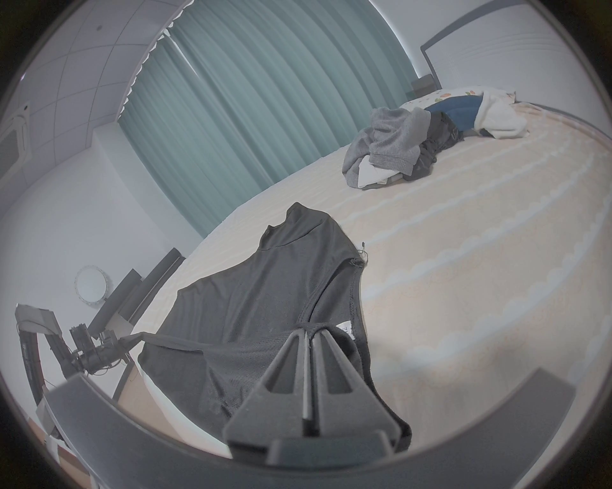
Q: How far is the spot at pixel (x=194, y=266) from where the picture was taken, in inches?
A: 27.1 inches.
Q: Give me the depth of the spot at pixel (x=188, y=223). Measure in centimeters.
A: 229.0 centimeters.
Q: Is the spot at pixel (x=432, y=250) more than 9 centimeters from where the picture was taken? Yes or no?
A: Yes.
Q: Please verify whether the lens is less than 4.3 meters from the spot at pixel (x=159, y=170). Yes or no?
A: Yes.
